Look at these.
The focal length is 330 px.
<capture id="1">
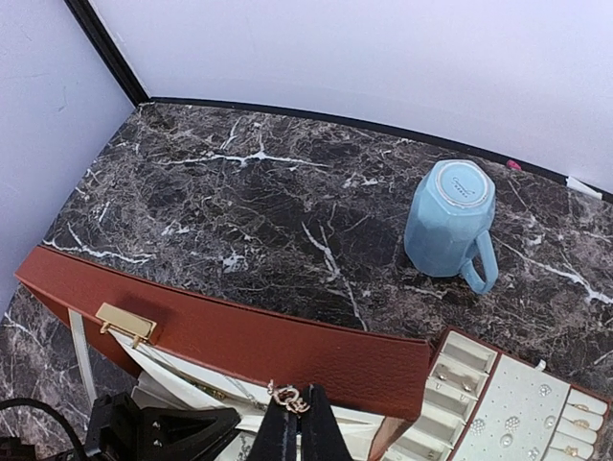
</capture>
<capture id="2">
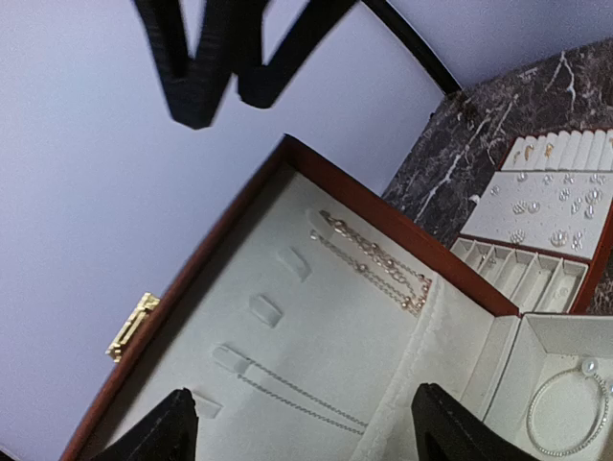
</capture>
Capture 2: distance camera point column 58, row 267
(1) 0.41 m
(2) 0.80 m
1
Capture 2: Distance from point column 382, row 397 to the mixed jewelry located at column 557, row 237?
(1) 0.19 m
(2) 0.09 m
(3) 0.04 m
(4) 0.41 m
1
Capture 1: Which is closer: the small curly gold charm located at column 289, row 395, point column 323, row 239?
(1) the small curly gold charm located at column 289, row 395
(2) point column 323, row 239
1
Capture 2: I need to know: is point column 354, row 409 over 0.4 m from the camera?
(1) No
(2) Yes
1
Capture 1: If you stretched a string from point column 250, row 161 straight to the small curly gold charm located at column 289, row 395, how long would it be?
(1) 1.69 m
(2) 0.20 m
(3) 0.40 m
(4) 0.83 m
3
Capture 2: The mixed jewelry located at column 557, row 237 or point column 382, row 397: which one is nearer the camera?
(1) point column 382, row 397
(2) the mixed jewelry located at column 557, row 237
1
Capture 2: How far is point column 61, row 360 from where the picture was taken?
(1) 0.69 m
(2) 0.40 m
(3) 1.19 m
2
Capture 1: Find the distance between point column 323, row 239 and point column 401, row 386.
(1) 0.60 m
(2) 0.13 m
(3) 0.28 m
3
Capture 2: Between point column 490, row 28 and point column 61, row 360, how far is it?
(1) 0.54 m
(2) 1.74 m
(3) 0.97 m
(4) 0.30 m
3
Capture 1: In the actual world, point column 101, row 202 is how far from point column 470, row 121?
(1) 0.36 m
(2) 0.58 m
2
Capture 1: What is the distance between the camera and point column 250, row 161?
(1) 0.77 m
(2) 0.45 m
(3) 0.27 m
2
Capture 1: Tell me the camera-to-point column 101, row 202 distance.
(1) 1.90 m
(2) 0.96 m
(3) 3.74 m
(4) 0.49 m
4
